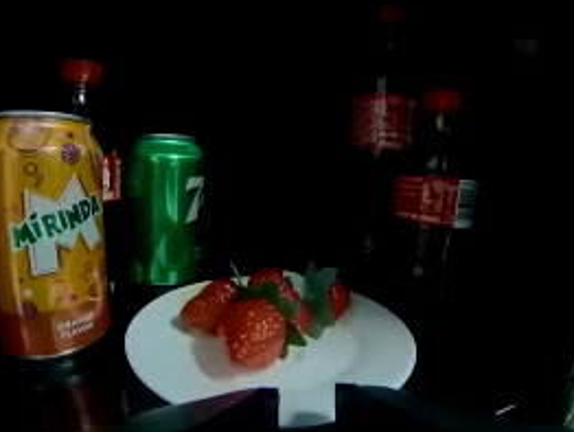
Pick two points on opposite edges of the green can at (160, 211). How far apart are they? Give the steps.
Actual span ≈ 5.3 cm
Edge pixels: (128, 211), (200, 211)
Apparent span = 200 - 128 = 72 px
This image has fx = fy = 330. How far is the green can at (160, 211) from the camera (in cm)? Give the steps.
Depth = focal length × actual span / apparent span = 330 × 5.3 / 72 = 24.3 cm
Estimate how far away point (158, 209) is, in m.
0.225
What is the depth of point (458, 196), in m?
0.198
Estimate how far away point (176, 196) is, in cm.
22.9
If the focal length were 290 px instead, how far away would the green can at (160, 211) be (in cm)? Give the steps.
Depth = focal length × actual span / apparent span = 290 × 5.3 / 72 = 21.3 cm
